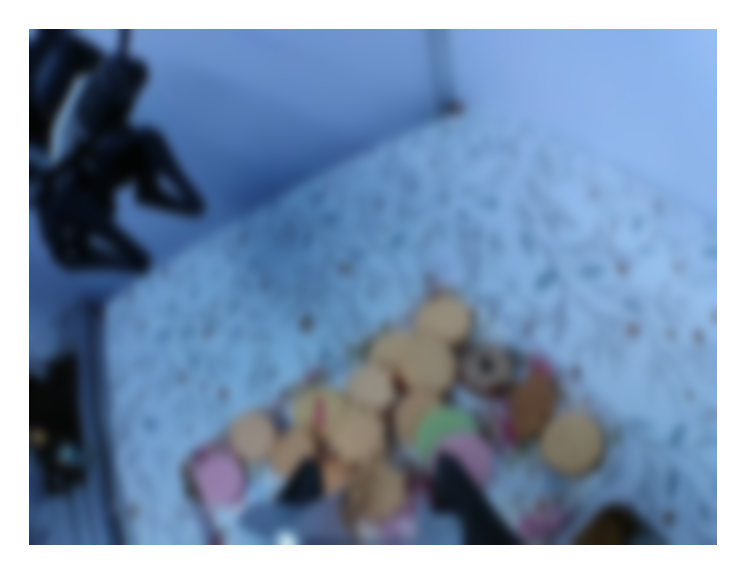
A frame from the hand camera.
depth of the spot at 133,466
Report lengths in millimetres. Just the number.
270
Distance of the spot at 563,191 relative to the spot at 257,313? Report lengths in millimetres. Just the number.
386
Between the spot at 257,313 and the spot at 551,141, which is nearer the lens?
spot at 257,313
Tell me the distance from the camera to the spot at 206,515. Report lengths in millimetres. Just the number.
229
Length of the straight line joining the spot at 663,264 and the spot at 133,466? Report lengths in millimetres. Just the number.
572
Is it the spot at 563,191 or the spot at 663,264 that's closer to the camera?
spot at 663,264
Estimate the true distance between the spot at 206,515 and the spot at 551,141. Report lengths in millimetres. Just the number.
618
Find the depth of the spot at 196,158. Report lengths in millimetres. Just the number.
470
